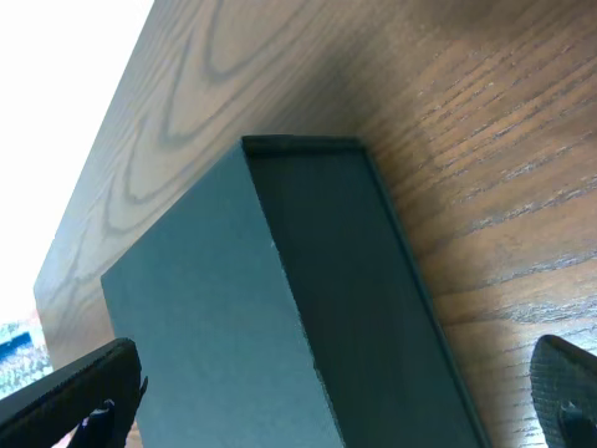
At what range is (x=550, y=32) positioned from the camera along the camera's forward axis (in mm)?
144

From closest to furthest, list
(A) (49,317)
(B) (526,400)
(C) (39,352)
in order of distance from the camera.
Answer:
(B) (526,400) → (A) (49,317) → (C) (39,352)

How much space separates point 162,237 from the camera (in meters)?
0.215

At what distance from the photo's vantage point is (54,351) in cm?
81.6

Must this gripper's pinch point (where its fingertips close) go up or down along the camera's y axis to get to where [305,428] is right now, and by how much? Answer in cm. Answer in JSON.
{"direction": "down", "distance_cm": 4.2}

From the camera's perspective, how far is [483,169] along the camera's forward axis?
17.0cm

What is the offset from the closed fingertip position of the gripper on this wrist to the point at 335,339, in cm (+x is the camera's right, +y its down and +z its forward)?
(0.7, 0.9, 5.7)

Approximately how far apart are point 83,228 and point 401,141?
0.520m

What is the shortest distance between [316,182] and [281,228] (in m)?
0.034

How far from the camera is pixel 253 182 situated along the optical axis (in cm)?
15.7

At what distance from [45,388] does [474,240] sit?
0.533ft

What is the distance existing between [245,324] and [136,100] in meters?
0.319

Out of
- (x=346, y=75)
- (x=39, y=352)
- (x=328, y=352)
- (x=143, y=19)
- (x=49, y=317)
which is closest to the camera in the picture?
(x=328, y=352)

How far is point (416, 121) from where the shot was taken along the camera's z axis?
19.1 cm

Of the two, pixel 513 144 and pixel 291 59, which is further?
pixel 291 59

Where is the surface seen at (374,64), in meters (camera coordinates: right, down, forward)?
(0.039, -0.082, 0.203)

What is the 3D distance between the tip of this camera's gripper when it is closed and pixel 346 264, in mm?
79

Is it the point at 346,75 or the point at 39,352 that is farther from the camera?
the point at 39,352

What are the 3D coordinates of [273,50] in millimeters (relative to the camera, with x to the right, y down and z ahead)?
(-16, -110, 256)

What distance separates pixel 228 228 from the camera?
0.561 ft

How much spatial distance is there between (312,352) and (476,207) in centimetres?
9.6

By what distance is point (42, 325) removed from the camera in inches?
33.81

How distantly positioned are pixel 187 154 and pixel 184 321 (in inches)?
7.11

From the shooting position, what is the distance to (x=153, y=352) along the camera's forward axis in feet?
0.791

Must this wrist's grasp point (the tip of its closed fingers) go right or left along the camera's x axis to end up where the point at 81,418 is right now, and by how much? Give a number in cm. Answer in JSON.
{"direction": "left", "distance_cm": 4.9}

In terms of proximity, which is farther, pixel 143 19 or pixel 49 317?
pixel 49 317

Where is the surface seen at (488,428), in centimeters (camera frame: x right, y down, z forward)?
(9.0, 9.7, 18.4)
